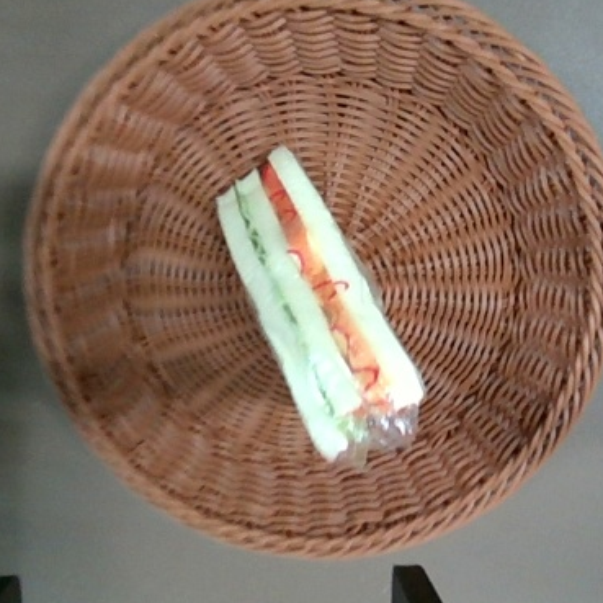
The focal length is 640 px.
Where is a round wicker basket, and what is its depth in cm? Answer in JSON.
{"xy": [136, 201], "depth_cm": 34.1}
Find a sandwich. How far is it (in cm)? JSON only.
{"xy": [321, 322], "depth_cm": 26.9}
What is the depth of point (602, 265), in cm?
29.9
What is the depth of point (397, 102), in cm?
32.2
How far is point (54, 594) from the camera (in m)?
0.44
